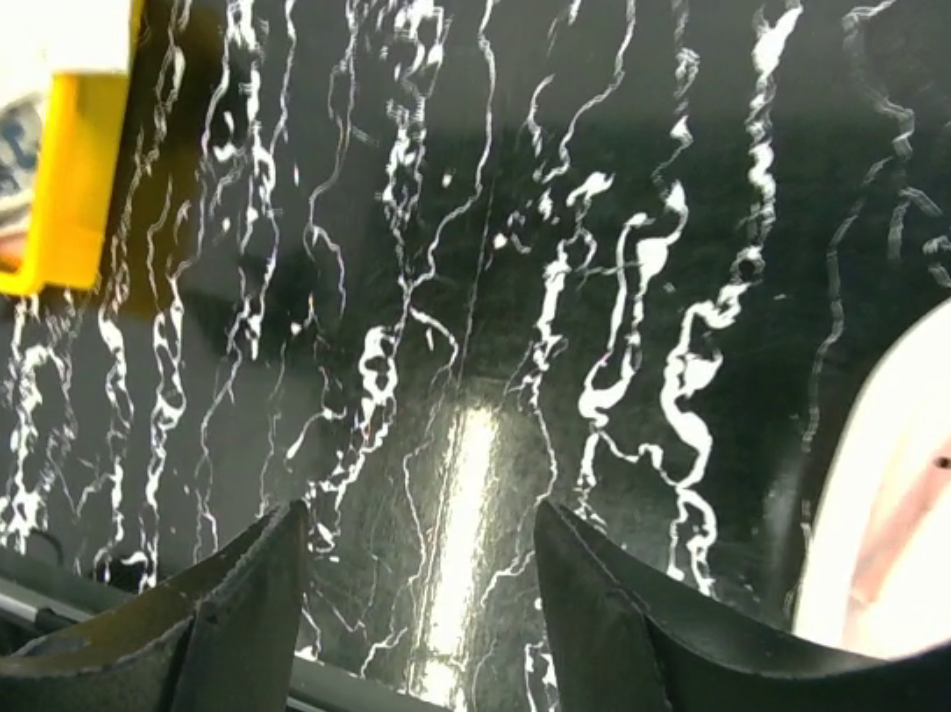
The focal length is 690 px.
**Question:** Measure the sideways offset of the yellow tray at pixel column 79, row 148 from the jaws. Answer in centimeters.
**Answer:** left: 22.7 cm

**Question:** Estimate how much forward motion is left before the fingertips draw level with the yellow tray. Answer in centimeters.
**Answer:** ~35.0 cm

